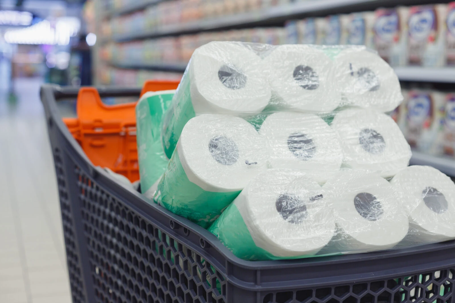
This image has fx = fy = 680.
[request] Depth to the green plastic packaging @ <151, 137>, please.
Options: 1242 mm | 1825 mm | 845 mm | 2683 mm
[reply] 1242 mm
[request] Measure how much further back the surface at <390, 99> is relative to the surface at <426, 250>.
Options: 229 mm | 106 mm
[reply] 229 mm
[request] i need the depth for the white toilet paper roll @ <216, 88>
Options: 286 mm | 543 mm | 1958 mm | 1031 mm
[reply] 1031 mm
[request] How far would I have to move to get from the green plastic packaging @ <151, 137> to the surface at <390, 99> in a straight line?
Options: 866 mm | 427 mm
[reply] 427 mm
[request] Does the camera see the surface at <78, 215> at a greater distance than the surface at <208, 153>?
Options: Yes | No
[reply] Yes
